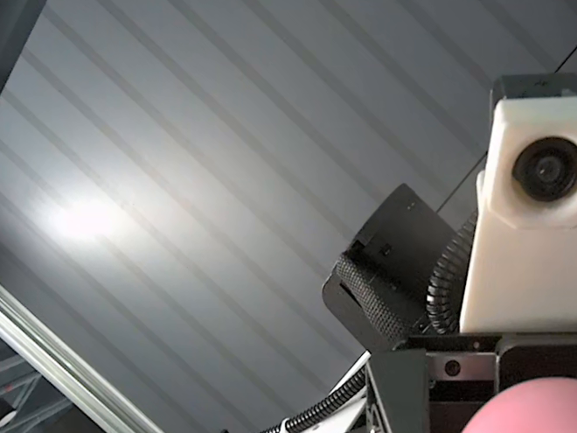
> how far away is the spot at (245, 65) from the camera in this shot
From the viewpoint of this photo, the spot at (245, 65) is 744 mm away.
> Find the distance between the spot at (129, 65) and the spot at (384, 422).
Going straight from the spot at (129, 65) to the spot at (384, 422) covers 690 mm.
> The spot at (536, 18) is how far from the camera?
The distance from the camera to the spot at (536, 18) is 628 mm.
